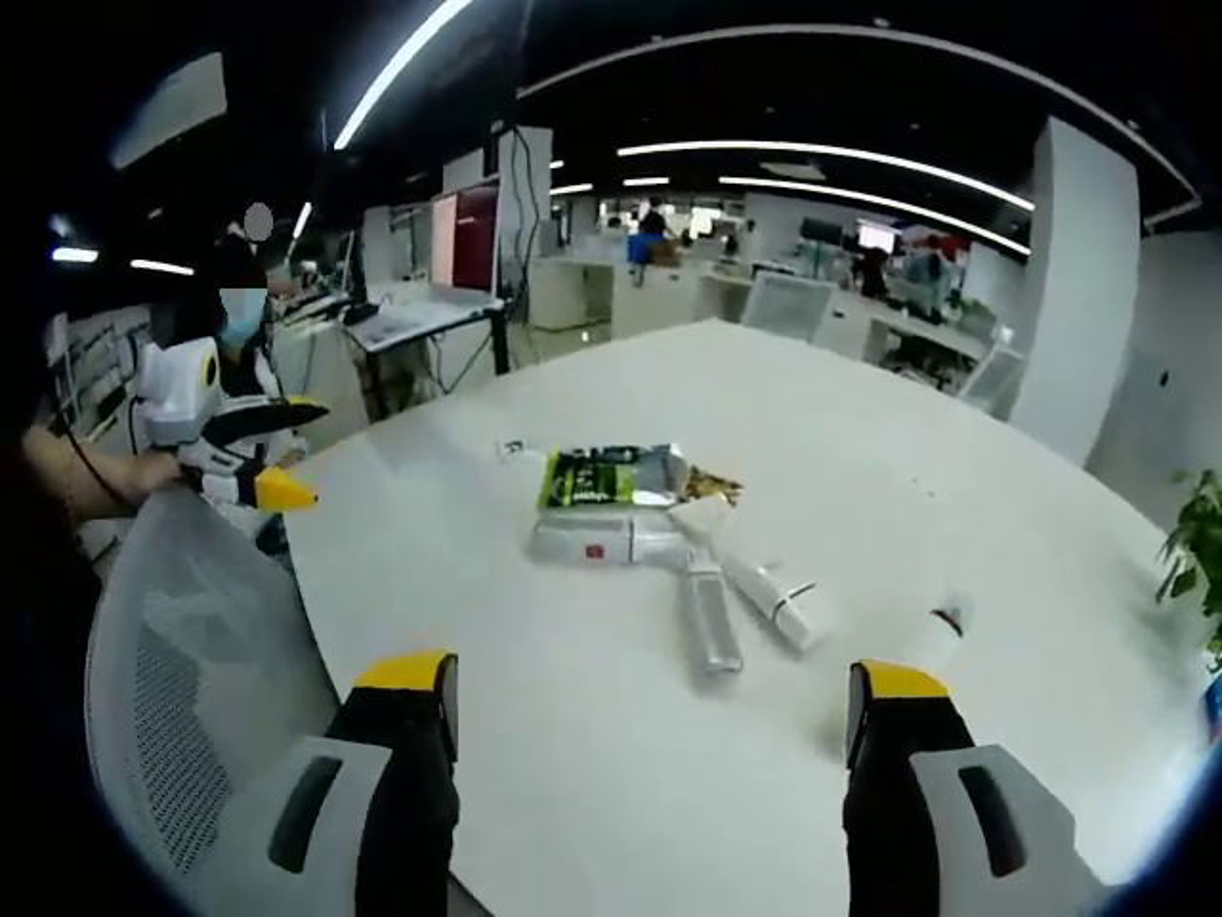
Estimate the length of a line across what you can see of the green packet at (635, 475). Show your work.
Physical size ≈ 15.8 cm
Opposite edges: (544, 478), (687, 474)
Size in pixels = √((687 − 544)² + (478 − 474)²) = 143 px
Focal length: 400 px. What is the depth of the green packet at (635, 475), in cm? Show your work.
Depth = focal length × physical size ÷ size in pixels = 400 × 15.8 ÷ 143 = 44.2 cm
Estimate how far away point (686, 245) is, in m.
4.773
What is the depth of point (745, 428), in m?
0.555
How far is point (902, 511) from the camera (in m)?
0.406
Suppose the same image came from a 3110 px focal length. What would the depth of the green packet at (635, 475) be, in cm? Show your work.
Depth = focal length × physical size ÷ size in pixels = 3110 × 15.8 ÷ 143 = 343.6 cm
